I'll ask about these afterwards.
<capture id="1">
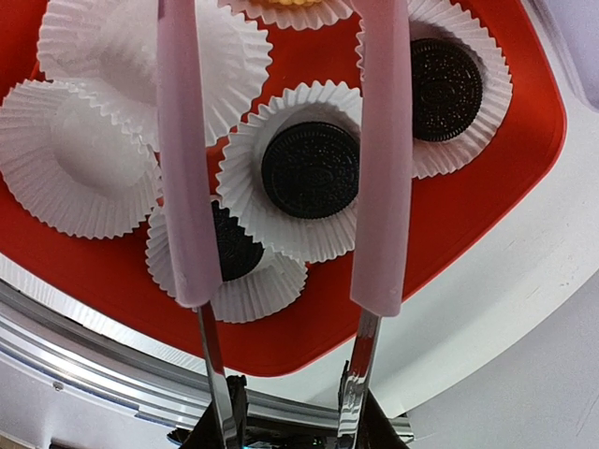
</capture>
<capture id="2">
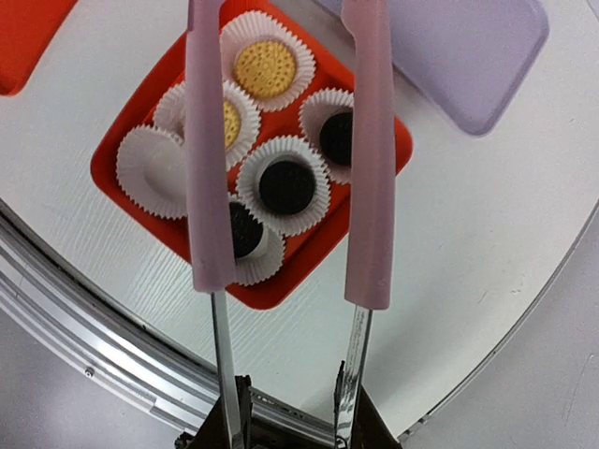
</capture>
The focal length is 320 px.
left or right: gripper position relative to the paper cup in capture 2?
right
